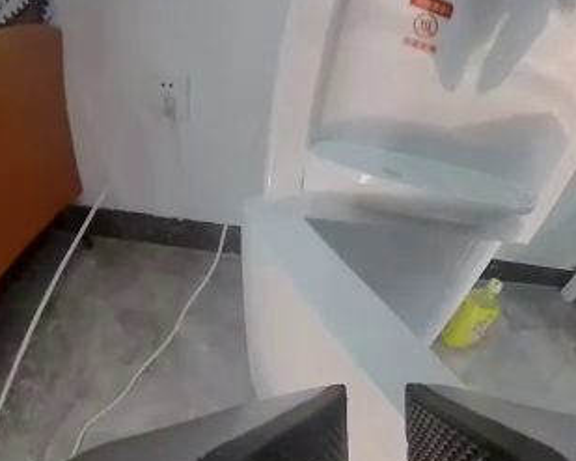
What is the direct line distance between the point at [230, 327] and the point at [194, 81] (m)? Digits only.
0.481
Compute the depth of the point at [213, 219] in camera coordinates. (Unit: m) Digits only.
0.685
What's the depth of the point at [230, 327] in this frame (m)? Digits only.
0.595
depth from camera for the point at [235, 105]
(Unit: m) Digits only.
0.523
